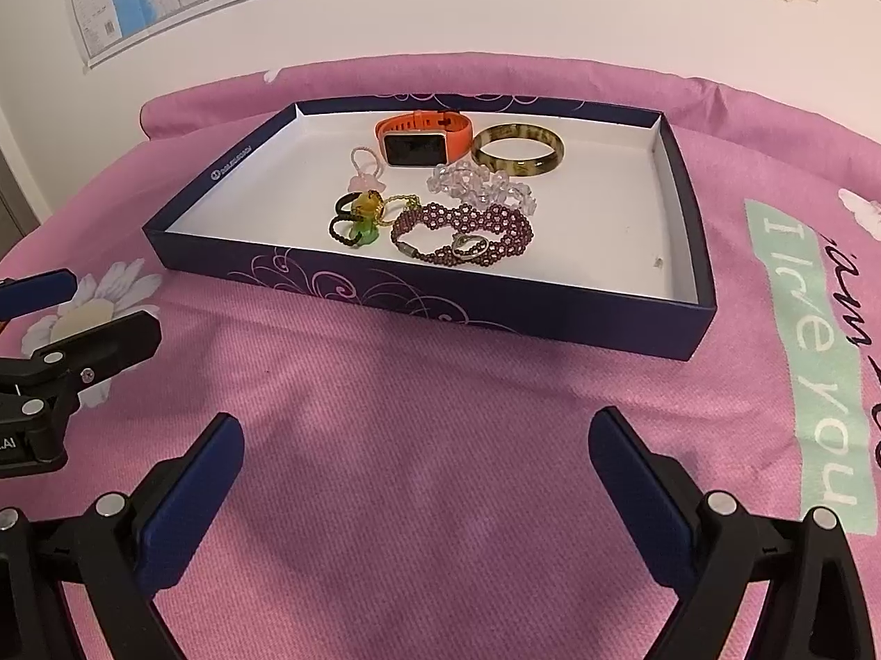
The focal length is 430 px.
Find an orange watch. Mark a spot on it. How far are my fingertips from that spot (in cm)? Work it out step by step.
Where the fingertips would meet: at (417, 414), depth ≈ 12.9 cm
Orange watch: at (421, 137), depth ≈ 25.4 cm
Ahead = object depth - fingertip depth = 25.4 - 12.9 = 12.5 cm
Right of the fingertips ≈ 0.3 cm
Down from the fingertips ≈ -13.6 cm
Distance = sqrt(ahead^2 + right^2 + down^2) = sqrt(12.5^2 + 0.3^2 + (-13.6)^2) = 18.5 cm
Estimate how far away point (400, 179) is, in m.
0.263
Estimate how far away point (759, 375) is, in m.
0.130
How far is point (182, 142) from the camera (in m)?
0.399
